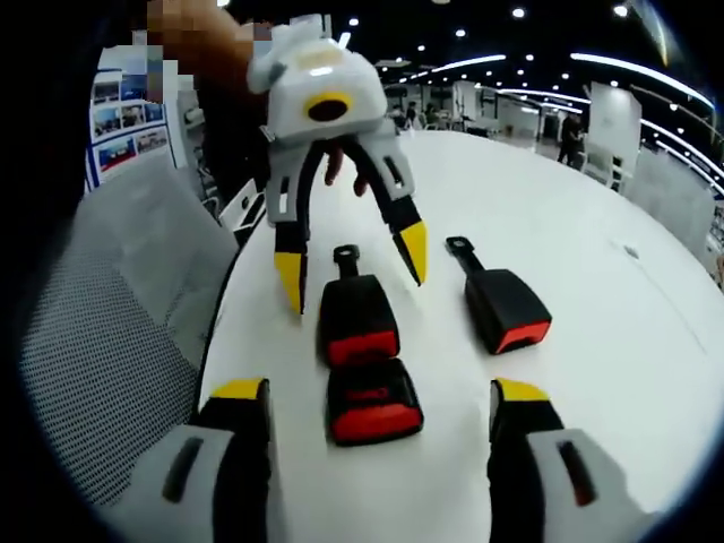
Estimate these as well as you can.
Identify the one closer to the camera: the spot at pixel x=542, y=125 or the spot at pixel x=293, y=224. spot at pixel x=293, y=224
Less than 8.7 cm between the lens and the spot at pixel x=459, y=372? No
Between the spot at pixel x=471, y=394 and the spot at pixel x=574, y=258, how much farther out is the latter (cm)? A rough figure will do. 9
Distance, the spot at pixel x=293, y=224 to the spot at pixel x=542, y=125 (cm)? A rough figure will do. 656
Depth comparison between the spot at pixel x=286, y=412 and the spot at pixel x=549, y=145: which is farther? spot at pixel x=549, y=145
